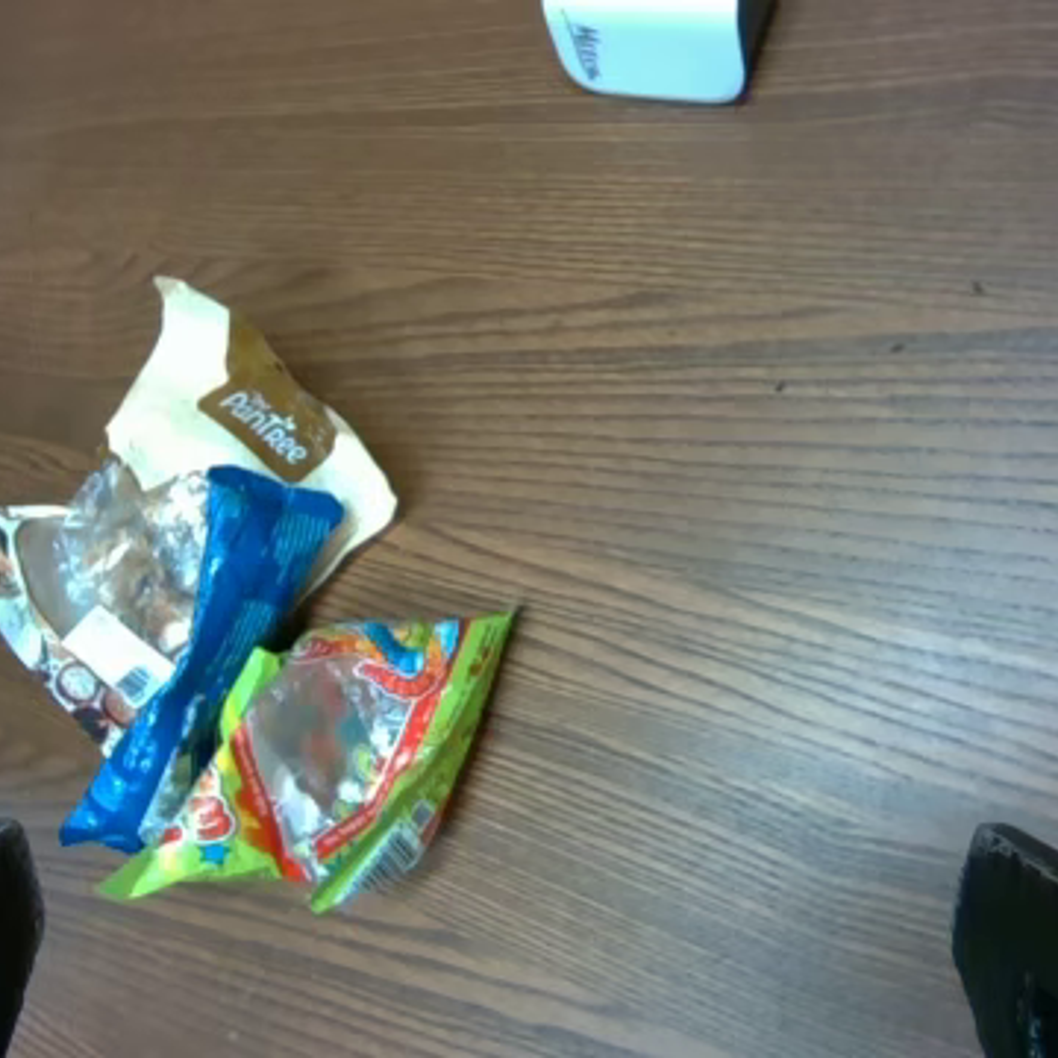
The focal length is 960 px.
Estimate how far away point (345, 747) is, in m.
0.374
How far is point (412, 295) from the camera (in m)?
0.475
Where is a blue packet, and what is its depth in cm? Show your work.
Location: (274, 518)
Edges: (127, 851), (279, 484)
Span in pixels = √((279 - 127)² + (851 - 484)²) = 397 px
True span ≈ 18.7 cm
Depth = focal length · true span / span in pixels = 960 · 18.7 / 397 = 45.2 cm
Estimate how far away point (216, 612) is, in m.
0.437
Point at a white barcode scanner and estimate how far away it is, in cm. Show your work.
Location: (653, 48)
Edges: (559, 51), (756, 51)
Span in pixels = 756 - 559 = 197 px
True span ≈ 8.8 cm
Depth = focal length · true span / span in pixels = 960 · 8.8 / 197 = 42.9 cm
